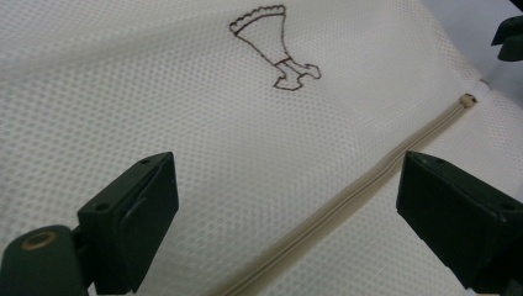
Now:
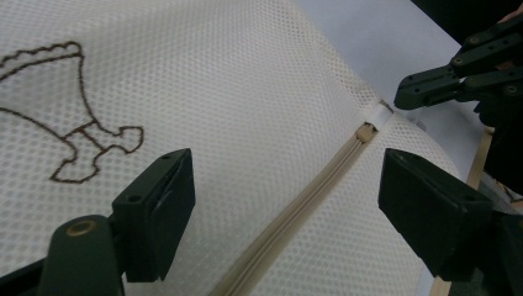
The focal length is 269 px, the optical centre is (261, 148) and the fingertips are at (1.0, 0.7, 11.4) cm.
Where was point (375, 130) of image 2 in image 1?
[474, 101]
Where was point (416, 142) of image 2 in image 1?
[512, 113]
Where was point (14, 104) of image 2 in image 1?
[252, 39]
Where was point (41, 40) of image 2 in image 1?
[269, 1]
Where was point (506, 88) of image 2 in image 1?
out of view
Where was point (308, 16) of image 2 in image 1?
[426, 4]
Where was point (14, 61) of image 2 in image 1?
[257, 12]
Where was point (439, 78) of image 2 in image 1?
out of view
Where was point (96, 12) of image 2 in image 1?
out of view
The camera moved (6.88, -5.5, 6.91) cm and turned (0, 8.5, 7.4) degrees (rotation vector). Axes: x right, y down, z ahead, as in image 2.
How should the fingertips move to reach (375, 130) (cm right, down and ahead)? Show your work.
In image 1: (474, 101)
Lens distortion: small
Corrected for the turn = (474, 101) rotated by (0, -8.5, -7.4) degrees = (409, 83)
Shift in y = 83 - 130 = -47 px
Pixels from centre = 83 - 148 = -65 px
Depth = (focal length * move down - pixels from centre * move ahead) / shift = (269 * (-5.5) - (-65) * 6.91) / (-47) = (-1479.5 - (-449.15)) / (-47) = -1030.35 / (-47) = 21.9 cm
Right of the camera = (x - centre x) * depth / focal length = (375 - 261) * 21.9 / 269 = 9.3 cm
Down from the camera = (y - centre y) * depth / focal length = (130 - 148) * 21.9 / 269 = -1.5 cm
Offset = (right, down, depth) - fingertips = (9.3, -1.5, 21.9) - (1.0, 0.7, 11.4) = (8.3, -2.2, 10.5) cm
Would the fingertips close on that exact spot? no
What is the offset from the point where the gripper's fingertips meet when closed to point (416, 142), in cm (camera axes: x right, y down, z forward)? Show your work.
In image 1: (512, 113)
Lens distortion: small
Corrected for the turn = (512, 113) rotated by (0, -8.5, -7.4) degrees = (441, 91)
Shift in y = 91 - 142 = -51 px
Pixels from centre = 91 - 148 = -57 px
Depth = (focal length * move down - pixels from centre * move ahead) / shift = (269 * (-5.5) - (-57) * 6.91) / (-51) = (-1479.5 - (-393.87)) / (-51) = -1085.63 / (-51) = 21.3 cm
Right of the camera = (x - centre x) * depth / focal length = (416 - 261) * 21.3 / 269 = 12.3 cm
Down from the camera = (y - centre y) * depth / focal length = (142 - 148) * 21.3 / 269 = -0.5 cm
Offset = (right, down, depth) - fingertips = (12.3, -0.5, 21.3) - (1.0, 0.7, 11.4) = (11.3, -1.2, 9.9) cm
Would the fingertips close on that exact spot? no
